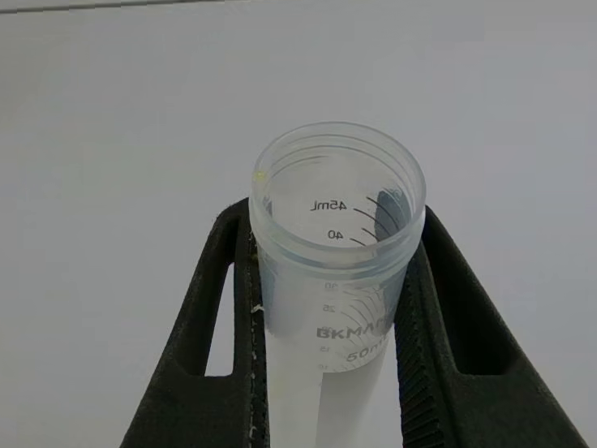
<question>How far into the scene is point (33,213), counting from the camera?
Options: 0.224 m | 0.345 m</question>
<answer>0.345 m</answer>
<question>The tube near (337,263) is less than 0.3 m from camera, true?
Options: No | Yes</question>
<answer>Yes</answer>
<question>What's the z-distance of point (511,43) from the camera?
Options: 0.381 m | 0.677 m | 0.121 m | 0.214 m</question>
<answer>0.381 m</answer>
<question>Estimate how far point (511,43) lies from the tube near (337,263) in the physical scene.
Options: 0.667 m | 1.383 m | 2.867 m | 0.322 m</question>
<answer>0.322 m</answer>
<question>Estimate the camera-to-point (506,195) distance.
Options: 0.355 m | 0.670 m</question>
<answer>0.355 m</answer>
